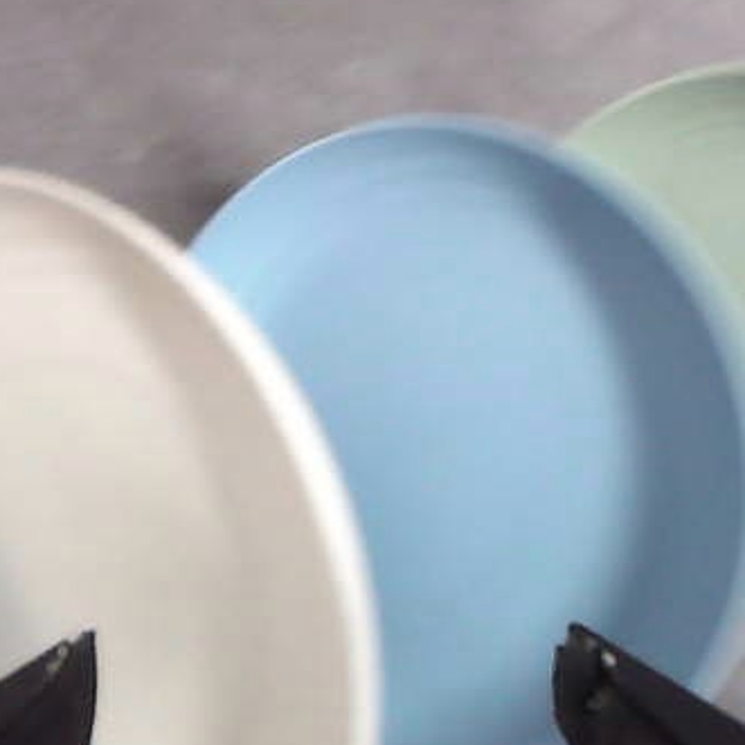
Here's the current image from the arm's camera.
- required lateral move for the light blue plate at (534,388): right
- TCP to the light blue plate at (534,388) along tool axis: 0.17 m
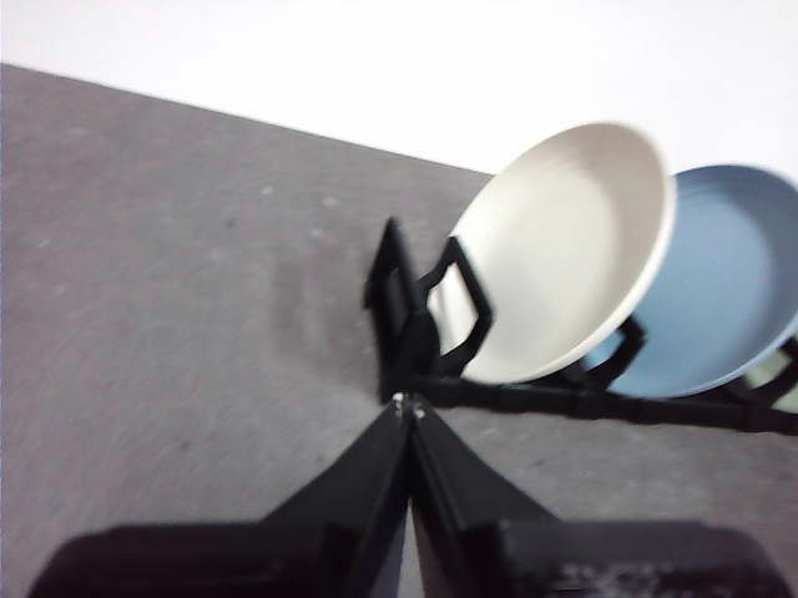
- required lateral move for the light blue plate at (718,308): right
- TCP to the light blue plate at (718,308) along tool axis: 0.27 m
